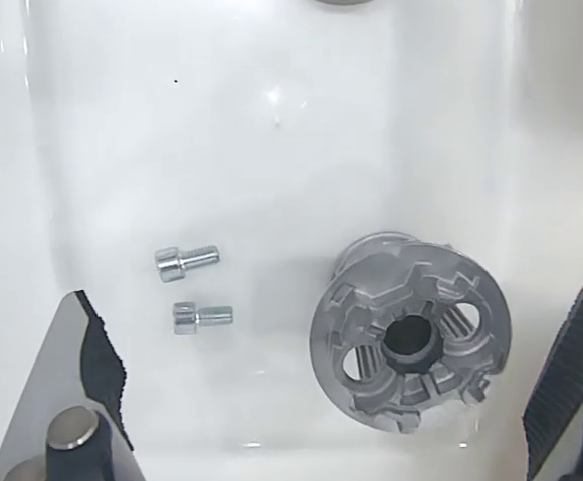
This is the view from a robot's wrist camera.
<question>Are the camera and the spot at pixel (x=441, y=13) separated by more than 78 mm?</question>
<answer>yes</answer>
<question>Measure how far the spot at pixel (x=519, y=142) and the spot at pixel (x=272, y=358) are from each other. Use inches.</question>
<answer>5 in</answer>
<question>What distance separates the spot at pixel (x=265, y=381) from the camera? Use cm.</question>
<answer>20 cm</answer>
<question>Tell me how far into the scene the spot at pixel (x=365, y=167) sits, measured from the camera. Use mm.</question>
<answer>186 mm</answer>
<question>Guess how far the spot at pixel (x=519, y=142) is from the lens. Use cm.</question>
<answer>18 cm</answer>
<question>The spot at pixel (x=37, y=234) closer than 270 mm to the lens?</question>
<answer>yes</answer>
